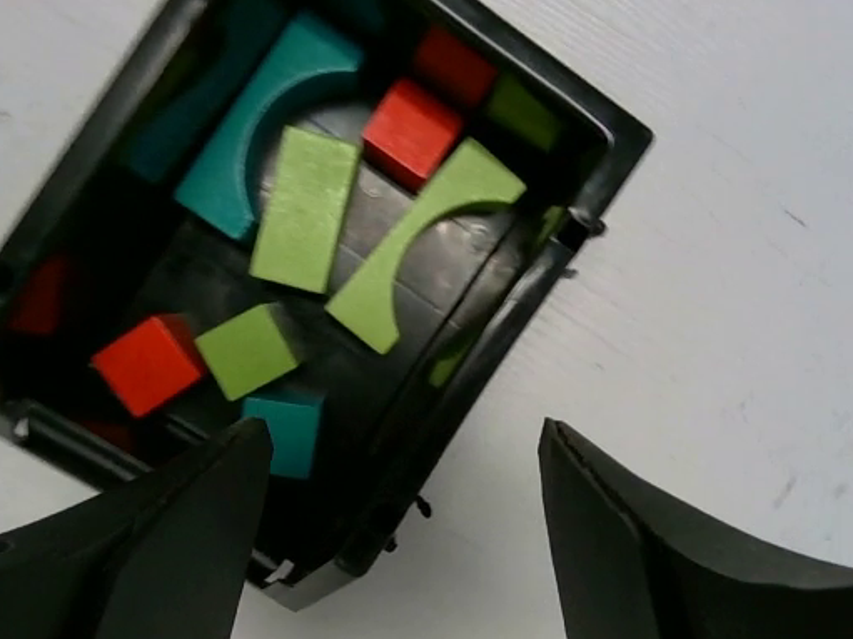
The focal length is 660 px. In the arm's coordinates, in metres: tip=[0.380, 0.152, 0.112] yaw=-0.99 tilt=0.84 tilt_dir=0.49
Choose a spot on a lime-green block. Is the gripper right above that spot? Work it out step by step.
Lime-green block: pixel (302, 219)
Spot straight below the gripper: (389, 395)
Error right in the image ≈ -0.030 m
Error up in the image ≈ 0.060 m
Image right, in the arm's axes = (cos(yaw), sin(yaw)) = (cos(-0.99), sin(-0.99)) = (0.549, -0.836)
Image up, in the arm's axes = (-sin(yaw), cos(yaw)) = (0.836, 0.549)
Move = error right × image right + error up × image up = -0.030 × (0.549, -0.836) + 0.060 × (0.836, 0.549) = (0.034, 0.058) m
Target = tip + move = (0.380, 0.152) + (0.034, 0.058) = (0.414, 0.210) m
Distance to move = √(0.034² + 0.058²) = 0.067 m
Lined up (within 0.02 m)? 0.067 ≥ 0.02, so no
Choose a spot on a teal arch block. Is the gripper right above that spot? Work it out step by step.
Teal arch block: pixel (309, 69)
Spot straight below the gripper: (389, 395)
Error right in the image ≈ -0.027 m
Error up in the image ≈ 0.108 m
Image right, in the arm's axes = (cos(yaw), sin(yaw)) = (cos(-0.99), sin(-0.99)) = (0.549, -0.836)
Image up, in the arm's axes = (-sin(yaw), cos(yaw)) = (0.836, 0.549)
Move = error right × image right + error up × image up = -0.027 × (0.549, -0.836) + 0.108 × (0.836, 0.549) = (0.075, 0.082) m
Target = tip + move = (0.380, 0.152) + (0.075, 0.082) = (0.455, 0.234) m
Distance to move = √(0.075² + 0.082²) = 0.111 m
Lined up (within 0.02 m)? 0.111 ≥ 0.02, so no
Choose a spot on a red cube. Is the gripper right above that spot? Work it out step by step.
Red cube: pixel (154, 361)
Spot straight below the gripper: (389, 395)
Error right in the image ≈ -0.077 m
Error up in the image ≈ 0.014 m
Image right, in the arm's axes = (cos(yaw), sin(yaw)) = (cos(-0.99), sin(-0.99)) = (0.549, -0.836)
Image up, in the arm's axes = (-sin(yaw), cos(yaw)) = (0.836, 0.549)
Move = error right × image right + error up × image up = -0.077 × (0.549, -0.836) + 0.014 × (0.836, 0.549) = (-0.031, 0.072) m
Target = tip + move = (0.380, 0.152) + (-0.031, 0.072) = (0.349, 0.224) m
Distance to move = √((-0.031)² + 0.072²) = 0.078 m
Lined up (within 0.02 m)? 0.078 ≥ 0.02, so no
